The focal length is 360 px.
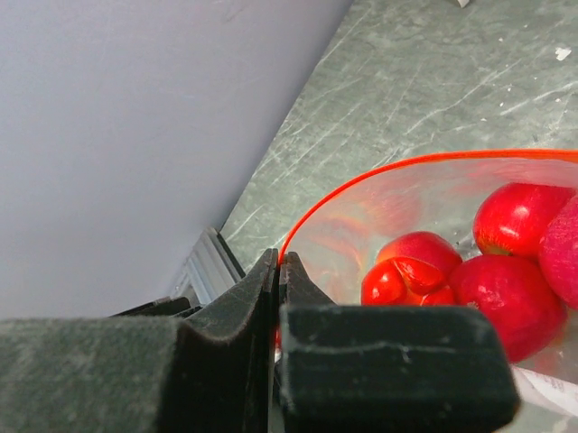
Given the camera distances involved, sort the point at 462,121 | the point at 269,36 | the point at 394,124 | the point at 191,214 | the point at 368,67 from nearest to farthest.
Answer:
1. the point at 462,121
2. the point at 394,124
3. the point at 368,67
4. the point at 269,36
5. the point at 191,214

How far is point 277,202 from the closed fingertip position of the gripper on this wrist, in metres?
0.41

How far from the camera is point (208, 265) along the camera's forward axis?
2.141 feet

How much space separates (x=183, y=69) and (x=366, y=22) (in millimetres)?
272

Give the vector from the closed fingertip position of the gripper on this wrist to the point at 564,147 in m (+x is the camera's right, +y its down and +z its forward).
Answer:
(0.236, -0.075, 0.155)

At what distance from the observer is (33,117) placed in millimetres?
444

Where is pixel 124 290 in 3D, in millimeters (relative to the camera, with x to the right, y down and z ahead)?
(-322, 143, 662)

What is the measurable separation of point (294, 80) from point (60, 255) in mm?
476

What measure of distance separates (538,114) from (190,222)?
0.54 metres

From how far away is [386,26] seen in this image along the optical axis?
48.1 cm

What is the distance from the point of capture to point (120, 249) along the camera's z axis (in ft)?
2.00

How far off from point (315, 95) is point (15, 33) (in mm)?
380

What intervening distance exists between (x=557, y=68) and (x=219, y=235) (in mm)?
537

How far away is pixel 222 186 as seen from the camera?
0.65 m

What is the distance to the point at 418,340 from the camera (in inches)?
1.30

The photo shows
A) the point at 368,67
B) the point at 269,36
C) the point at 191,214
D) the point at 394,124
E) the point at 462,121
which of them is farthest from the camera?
the point at 191,214

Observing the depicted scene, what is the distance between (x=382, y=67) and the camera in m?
0.47

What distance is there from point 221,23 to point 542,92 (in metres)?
0.41

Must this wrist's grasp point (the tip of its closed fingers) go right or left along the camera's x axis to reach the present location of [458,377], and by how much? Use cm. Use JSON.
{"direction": "right", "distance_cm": 1.7}

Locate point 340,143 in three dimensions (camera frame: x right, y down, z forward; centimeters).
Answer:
(6.2, -9.7, 49.0)

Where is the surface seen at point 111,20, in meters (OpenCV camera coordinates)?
(-0.226, -0.238, 0.431)

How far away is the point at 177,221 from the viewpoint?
0.64 m

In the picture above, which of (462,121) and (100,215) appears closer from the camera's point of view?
(462,121)

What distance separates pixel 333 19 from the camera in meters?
0.58

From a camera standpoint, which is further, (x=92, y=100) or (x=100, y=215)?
(x=100, y=215)

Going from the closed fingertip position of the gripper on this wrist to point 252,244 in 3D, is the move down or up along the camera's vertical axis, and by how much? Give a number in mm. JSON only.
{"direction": "down", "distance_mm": 34}

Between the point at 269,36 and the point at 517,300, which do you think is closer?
the point at 517,300
